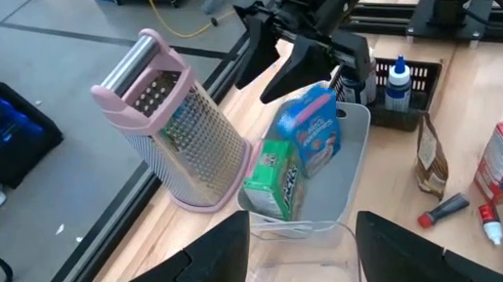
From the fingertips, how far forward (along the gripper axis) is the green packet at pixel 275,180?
25 centimetres

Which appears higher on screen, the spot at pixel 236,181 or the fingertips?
the spot at pixel 236,181

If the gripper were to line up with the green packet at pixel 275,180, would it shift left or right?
left

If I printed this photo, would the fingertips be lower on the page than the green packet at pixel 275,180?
yes

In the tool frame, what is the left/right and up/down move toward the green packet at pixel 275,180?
left 1 centimetre, down 8 centimetres

